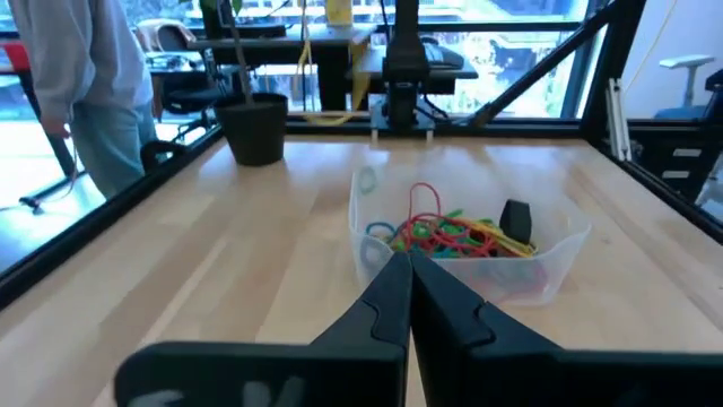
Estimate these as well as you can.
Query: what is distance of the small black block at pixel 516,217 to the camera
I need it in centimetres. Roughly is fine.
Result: 38 centimetres.
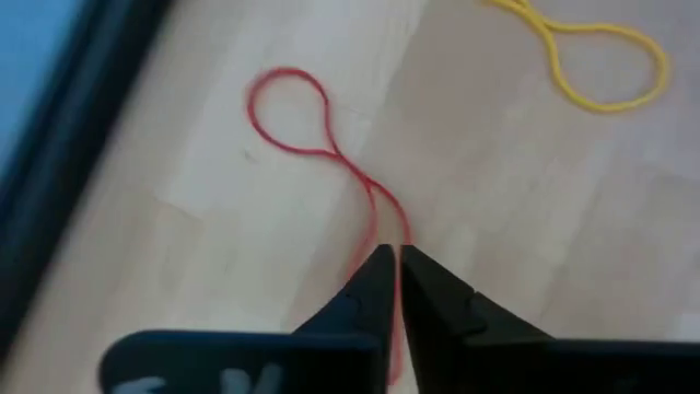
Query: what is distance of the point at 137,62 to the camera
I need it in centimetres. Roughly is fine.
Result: 14 centimetres.
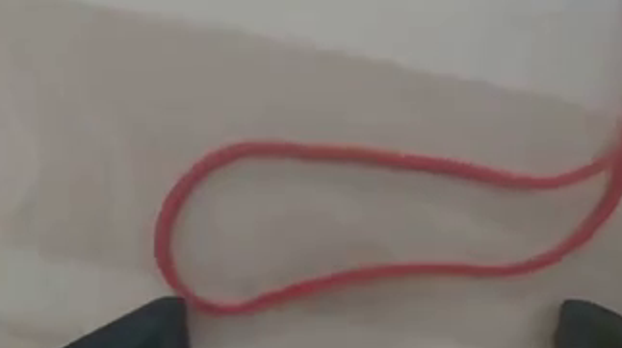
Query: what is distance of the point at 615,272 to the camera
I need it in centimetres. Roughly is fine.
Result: 10 centimetres.
